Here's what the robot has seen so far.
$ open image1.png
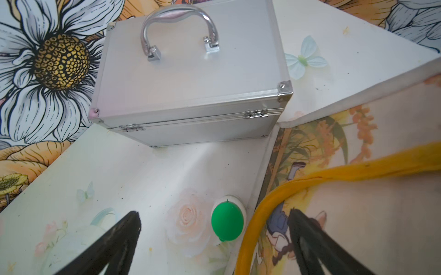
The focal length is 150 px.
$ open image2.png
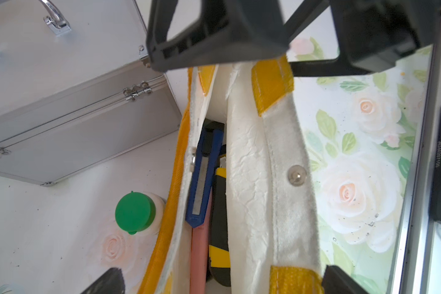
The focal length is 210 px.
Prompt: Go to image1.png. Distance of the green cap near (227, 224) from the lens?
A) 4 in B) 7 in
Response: B)

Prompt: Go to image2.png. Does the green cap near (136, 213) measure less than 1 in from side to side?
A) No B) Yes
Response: A)

